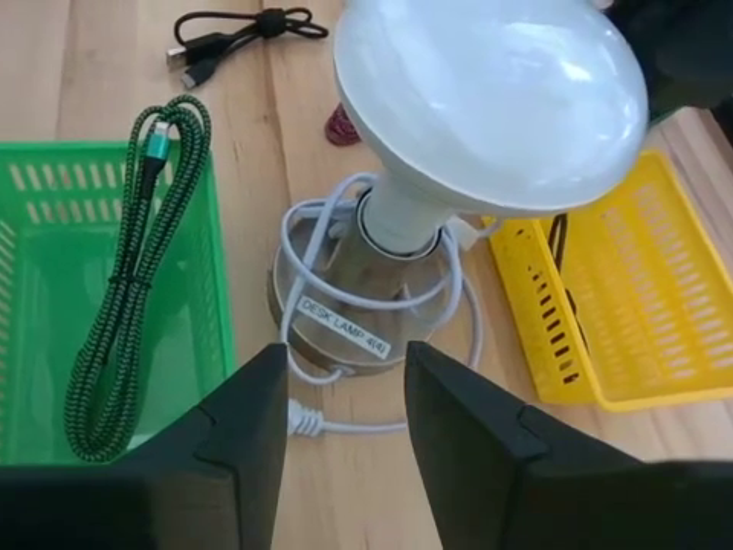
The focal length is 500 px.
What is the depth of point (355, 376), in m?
0.264
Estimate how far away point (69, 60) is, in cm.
31.9
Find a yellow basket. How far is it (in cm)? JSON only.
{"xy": [672, 350], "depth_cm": 27.5}
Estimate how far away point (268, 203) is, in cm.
30.1
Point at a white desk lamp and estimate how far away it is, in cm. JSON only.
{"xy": [494, 93], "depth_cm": 12.1}
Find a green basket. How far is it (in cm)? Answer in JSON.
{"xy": [25, 258], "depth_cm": 25.3}
